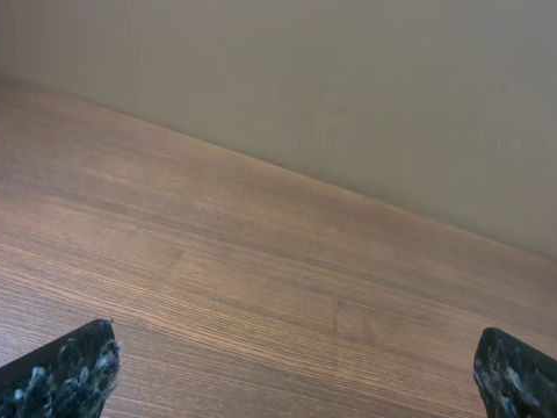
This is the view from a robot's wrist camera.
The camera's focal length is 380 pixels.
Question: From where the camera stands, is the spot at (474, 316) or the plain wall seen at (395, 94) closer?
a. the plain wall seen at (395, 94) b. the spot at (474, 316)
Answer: b.

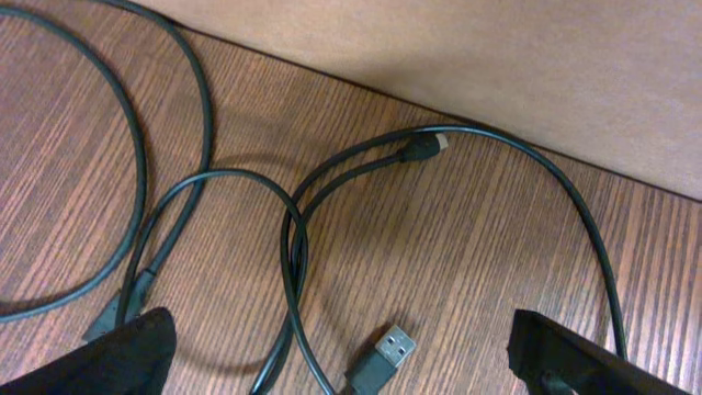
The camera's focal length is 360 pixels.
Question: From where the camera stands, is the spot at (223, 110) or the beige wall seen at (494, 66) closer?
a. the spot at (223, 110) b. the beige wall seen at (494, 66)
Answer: b.

